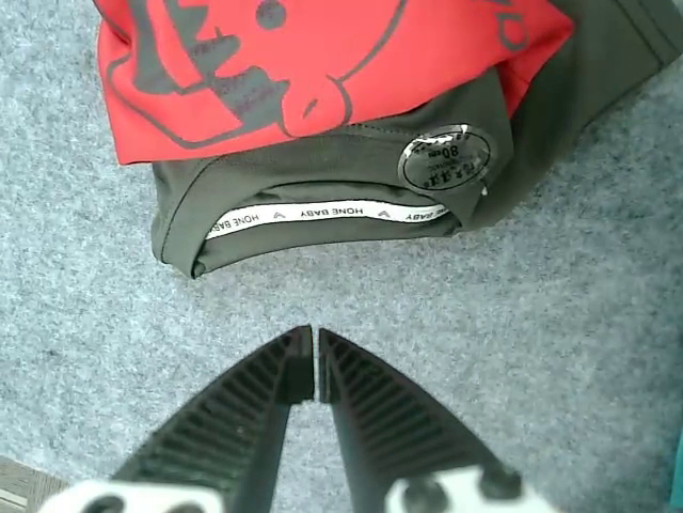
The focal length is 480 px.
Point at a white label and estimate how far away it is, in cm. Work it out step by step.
Position in the image: (238, 219)
Opposite edges: (216, 223), (442, 205)
Apparent span = sqrt((442 - 216)^2 + (223 - 205)^2) = 227 px
Actual span: about 9.6 cm
Depth = focal length * actual span / apparent span = 480 * 9.6 / 227 = 20.3 cm
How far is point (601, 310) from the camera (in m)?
0.226
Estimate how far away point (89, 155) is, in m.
0.241
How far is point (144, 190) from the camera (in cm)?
24.1
